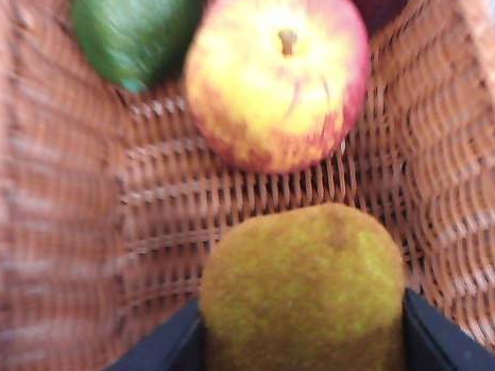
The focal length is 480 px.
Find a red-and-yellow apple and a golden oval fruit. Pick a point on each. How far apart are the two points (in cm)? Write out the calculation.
Red-and-yellow apple: pixel (278, 66), depth ≈ 16.3 cm
Golden oval fruit: pixel (304, 318), depth ≈ 9.9 cm
Offset across the image ≈ 6.9 cm
Depth offset = 16.3 - 9.9 = 6.4 cm
Distance = √(offset across the image² + depth offset²) = √(6.9² + 6.4²) = 9.4 cm
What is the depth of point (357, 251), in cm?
10.6
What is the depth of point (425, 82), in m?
0.21
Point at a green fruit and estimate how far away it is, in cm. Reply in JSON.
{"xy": [134, 3], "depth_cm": 18.9}
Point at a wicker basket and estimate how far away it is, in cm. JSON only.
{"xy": [55, 254], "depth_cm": 17.3}
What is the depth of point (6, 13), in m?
0.18
